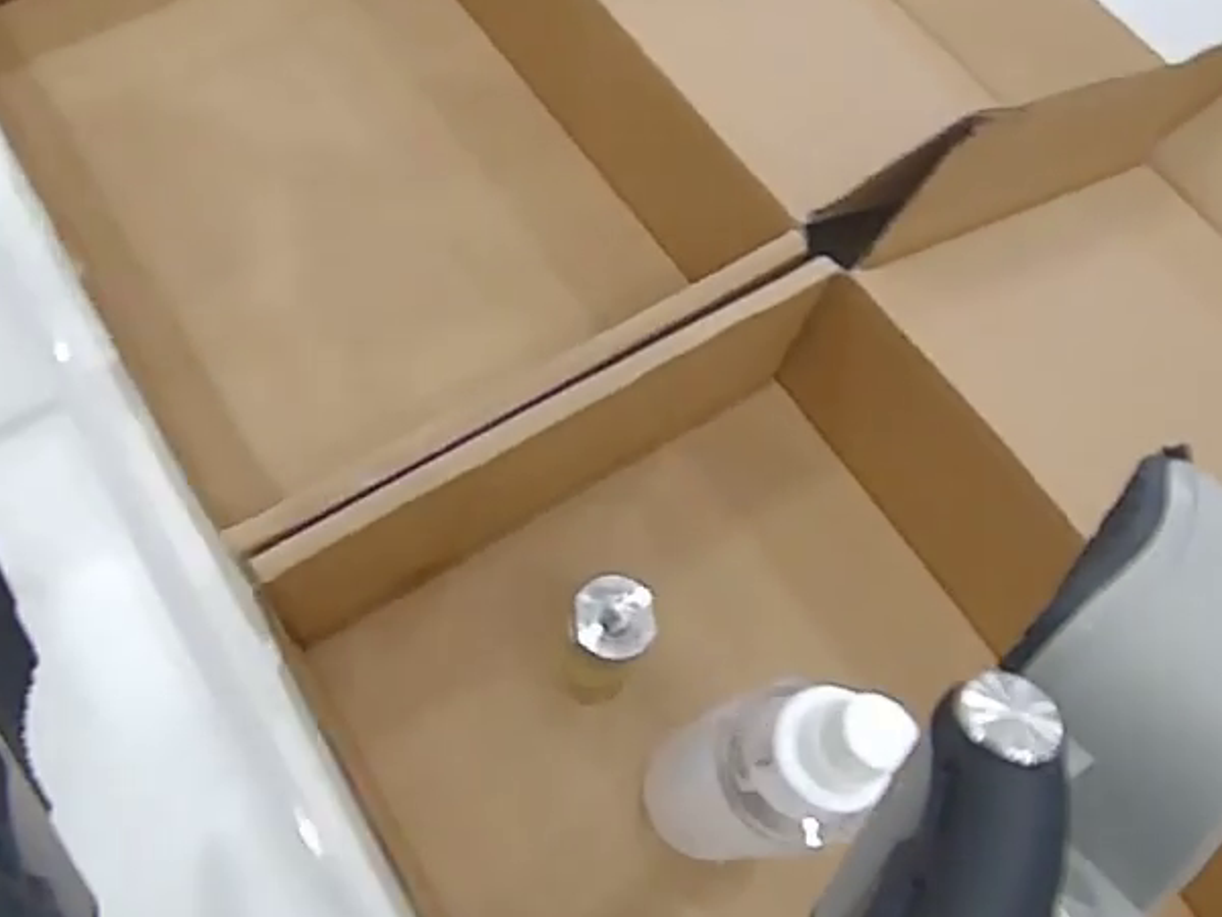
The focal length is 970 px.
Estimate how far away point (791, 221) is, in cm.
32.1
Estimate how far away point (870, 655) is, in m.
0.33
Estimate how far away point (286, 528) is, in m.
0.27
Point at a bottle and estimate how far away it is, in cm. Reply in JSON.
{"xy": [776, 771], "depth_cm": 20.2}
